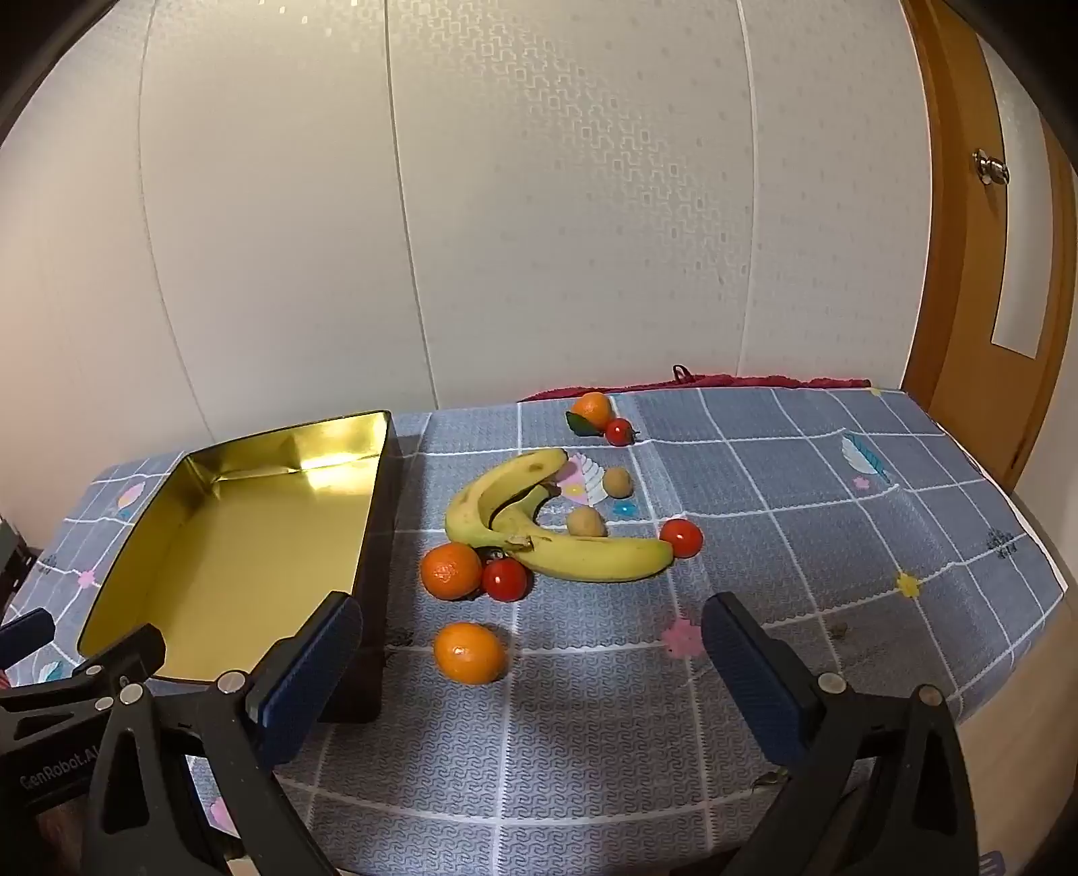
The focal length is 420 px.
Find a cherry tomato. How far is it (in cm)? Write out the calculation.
Position in the image: (506, 578)
Edges: (483, 576), (531, 583)
Span in pixels = sqrt((531 - 483)**2 + (583 - 576)**2) = 49 px
Actual span ~ 3.1 cm
Distance = focal length * actual span / span in pixels = 420 * 3.1 / 49 = 26.6 cm
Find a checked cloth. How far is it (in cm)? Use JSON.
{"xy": [775, 472], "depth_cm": 34.8}
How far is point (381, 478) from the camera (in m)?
0.304
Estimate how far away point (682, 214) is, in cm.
37.6
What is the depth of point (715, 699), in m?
0.194
